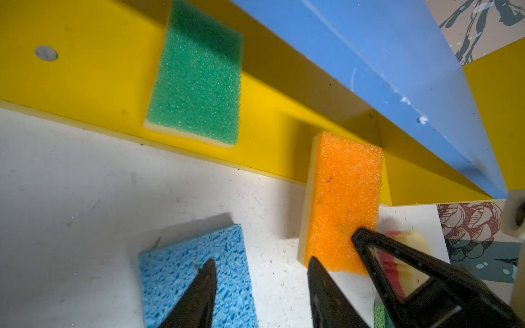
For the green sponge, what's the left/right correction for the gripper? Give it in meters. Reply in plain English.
Roughly 0.049 m left for the green sponge.

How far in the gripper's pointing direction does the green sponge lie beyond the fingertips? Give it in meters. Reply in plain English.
Around 0.102 m forward.

